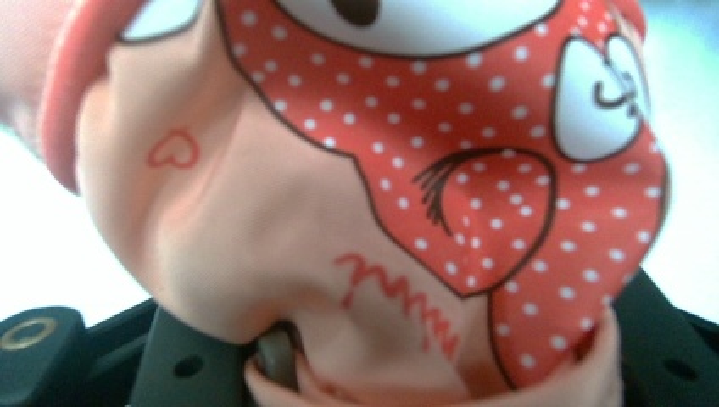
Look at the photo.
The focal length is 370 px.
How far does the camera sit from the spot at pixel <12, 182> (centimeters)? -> 13.5
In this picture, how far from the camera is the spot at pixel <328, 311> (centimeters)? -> 6.1
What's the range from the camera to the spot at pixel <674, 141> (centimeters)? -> 15.5
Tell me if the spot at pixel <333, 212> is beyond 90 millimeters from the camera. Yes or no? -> no
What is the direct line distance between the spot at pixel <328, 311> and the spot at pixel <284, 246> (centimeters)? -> 1.3
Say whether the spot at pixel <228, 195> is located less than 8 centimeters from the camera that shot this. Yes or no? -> yes
